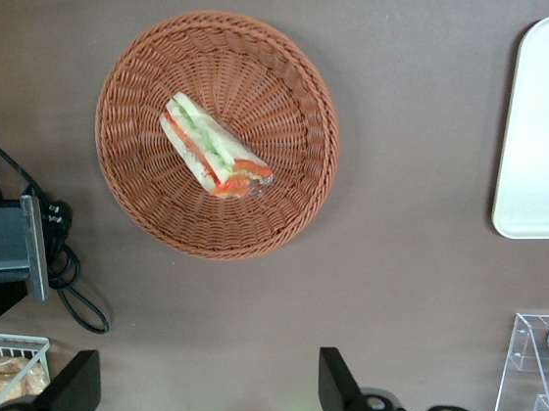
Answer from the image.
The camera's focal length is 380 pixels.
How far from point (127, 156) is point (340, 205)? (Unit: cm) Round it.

approx. 29 cm

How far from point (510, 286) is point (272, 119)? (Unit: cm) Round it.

approx. 40 cm

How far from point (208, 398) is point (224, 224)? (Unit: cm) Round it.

approx. 32 cm

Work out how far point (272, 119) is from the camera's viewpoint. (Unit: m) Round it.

approx. 0.48 m

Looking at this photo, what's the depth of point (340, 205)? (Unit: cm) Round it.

approx. 52 cm

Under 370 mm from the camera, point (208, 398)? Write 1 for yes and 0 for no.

0

